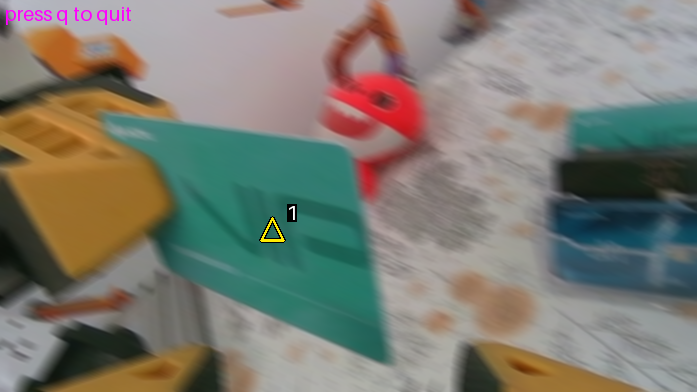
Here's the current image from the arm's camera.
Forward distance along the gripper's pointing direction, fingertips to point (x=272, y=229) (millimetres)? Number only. 31
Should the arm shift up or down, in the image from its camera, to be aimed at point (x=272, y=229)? up
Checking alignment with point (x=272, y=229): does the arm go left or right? left
